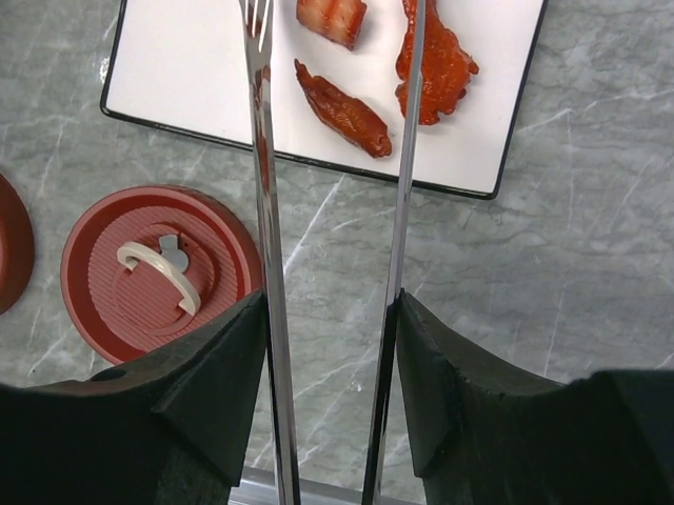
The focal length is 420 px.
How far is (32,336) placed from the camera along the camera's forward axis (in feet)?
0.875

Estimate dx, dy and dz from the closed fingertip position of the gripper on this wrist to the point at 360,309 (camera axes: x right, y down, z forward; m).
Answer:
(0.015, 0.018, 0.106)

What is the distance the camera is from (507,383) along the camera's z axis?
2.68 inches

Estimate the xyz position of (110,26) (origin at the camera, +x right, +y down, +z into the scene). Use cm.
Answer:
(-13.5, -12.8, 23.4)

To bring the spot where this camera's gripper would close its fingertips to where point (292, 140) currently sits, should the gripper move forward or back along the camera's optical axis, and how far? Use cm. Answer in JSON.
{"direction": "forward", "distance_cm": 7.5}

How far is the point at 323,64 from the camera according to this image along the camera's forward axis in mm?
222

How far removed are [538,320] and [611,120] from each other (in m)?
0.123

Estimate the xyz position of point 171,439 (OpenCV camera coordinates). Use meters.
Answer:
(-0.029, 0.032, 0.069)

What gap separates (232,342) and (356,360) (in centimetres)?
16.8

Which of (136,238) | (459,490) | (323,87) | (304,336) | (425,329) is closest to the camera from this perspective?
(459,490)

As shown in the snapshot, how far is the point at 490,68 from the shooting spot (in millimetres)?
215

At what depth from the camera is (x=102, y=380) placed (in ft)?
0.234

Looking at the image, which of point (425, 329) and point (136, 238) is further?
point (136, 238)

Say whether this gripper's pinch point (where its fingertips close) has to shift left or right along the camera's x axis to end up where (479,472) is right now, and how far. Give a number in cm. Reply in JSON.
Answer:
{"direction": "right", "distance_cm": 2.5}

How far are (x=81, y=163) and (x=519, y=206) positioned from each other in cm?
26.3

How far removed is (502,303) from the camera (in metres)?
0.251

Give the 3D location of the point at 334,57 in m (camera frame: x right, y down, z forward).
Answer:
(-0.006, -0.104, 0.221)

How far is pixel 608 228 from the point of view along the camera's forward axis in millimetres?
242

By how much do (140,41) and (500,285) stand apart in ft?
0.798

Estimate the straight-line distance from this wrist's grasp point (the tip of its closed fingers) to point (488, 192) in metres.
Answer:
0.114

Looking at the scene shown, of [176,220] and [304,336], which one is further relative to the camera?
[304,336]

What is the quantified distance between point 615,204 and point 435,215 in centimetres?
10.5

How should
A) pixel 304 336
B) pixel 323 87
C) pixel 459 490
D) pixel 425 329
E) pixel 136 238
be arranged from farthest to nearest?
pixel 304 336 > pixel 136 238 > pixel 323 87 > pixel 425 329 > pixel 459 490

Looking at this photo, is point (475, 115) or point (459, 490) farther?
point (475, 115)

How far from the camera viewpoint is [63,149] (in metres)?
0.247

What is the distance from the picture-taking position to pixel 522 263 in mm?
247

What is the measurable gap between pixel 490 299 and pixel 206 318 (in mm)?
172
